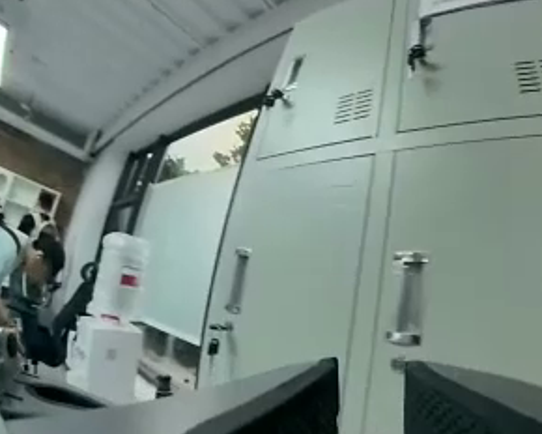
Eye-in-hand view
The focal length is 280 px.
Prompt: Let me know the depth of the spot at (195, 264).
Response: 215.7 centimetres

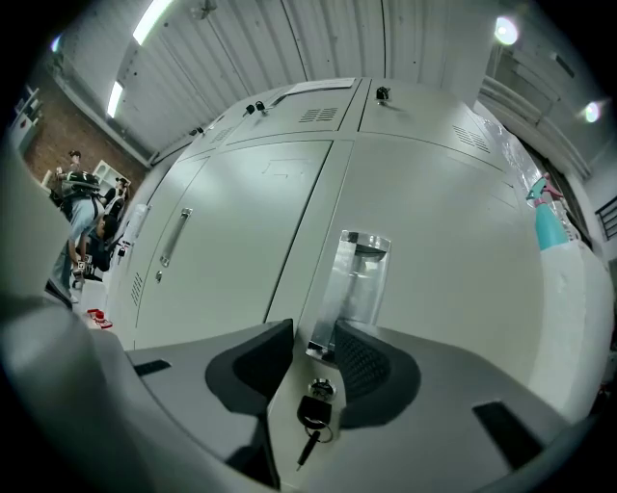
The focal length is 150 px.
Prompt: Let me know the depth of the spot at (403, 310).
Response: 10.0 centimetres

